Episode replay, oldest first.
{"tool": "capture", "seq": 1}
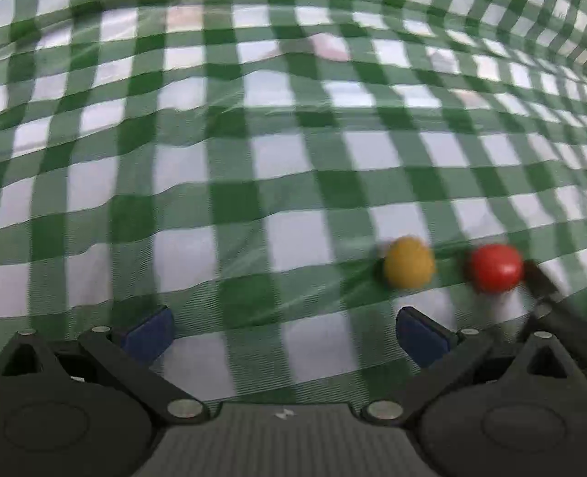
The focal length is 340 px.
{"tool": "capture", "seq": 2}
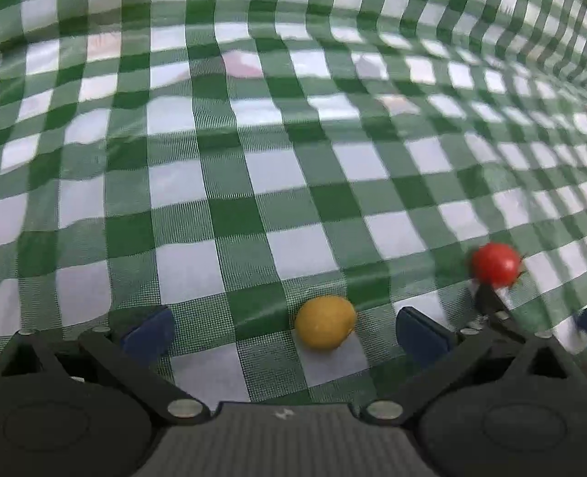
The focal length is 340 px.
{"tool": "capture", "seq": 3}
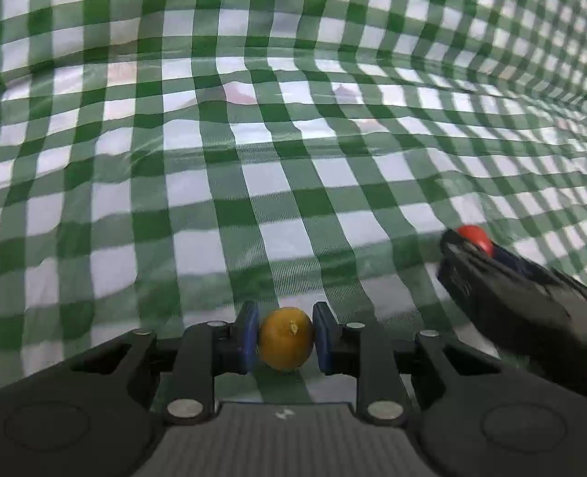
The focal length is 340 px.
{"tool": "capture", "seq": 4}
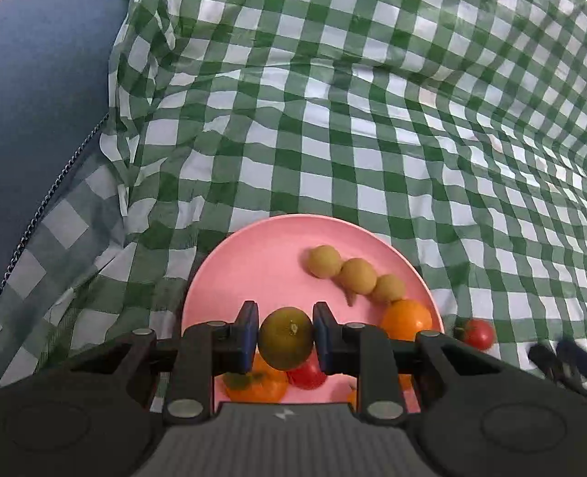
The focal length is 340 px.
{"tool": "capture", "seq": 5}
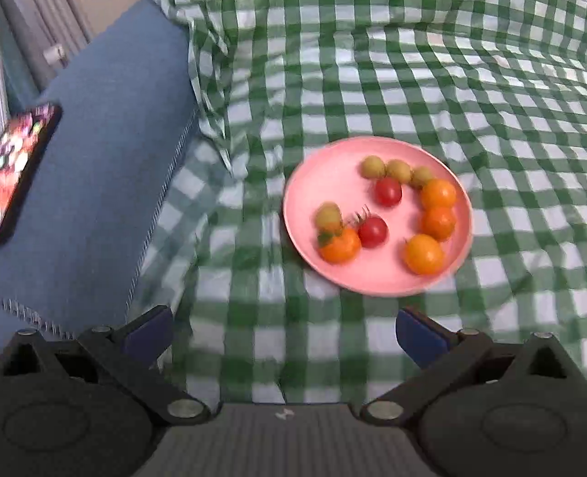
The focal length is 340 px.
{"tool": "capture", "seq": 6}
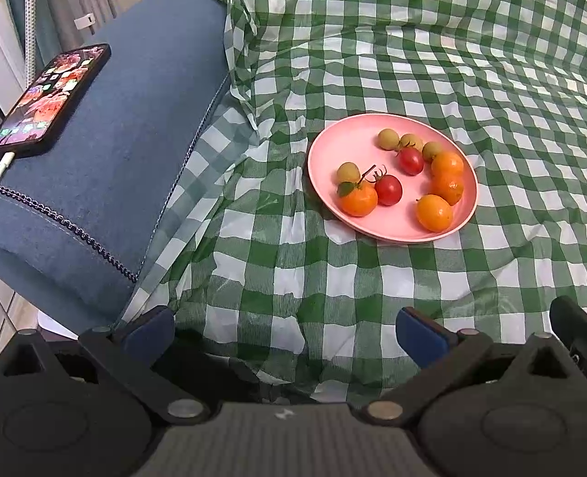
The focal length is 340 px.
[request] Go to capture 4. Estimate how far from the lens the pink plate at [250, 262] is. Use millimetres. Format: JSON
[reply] {"answer_mm": 262}
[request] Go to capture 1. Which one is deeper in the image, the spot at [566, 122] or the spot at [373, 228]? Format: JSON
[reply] {"answer": "spot at [566, 122]"}
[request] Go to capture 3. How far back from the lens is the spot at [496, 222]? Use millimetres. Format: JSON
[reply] {"answer_mm": 295}
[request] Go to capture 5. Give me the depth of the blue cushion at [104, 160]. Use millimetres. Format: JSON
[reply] {"answer_mm": 273}
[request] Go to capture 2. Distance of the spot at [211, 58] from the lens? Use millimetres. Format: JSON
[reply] {"answer_mm": 254}
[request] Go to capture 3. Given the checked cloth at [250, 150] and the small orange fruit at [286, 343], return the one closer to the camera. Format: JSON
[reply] {"answer": "small orange fruit"}
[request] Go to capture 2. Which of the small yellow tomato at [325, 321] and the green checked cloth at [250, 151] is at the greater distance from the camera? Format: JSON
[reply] {"answer": "green checked cloth"}
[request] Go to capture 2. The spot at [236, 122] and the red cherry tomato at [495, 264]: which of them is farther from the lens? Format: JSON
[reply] {"answer": "spot at [236, 122]"}
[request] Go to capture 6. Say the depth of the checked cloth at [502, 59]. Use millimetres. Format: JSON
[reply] {"answer_mm": 540}
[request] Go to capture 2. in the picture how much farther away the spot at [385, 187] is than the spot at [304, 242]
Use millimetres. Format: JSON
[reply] {"answer_mm": 31}
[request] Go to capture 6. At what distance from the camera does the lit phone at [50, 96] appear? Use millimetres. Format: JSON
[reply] {"answer_mm": 229}
